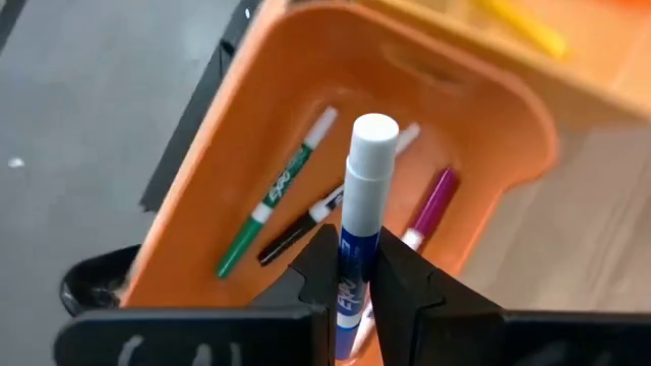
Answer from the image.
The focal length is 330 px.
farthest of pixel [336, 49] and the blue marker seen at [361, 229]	pixel [336, 49]
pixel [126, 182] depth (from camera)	44.1 inches
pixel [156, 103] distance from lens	43.9 inches
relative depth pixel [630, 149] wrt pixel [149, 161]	-35.6 inches
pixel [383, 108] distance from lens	8.4 inches
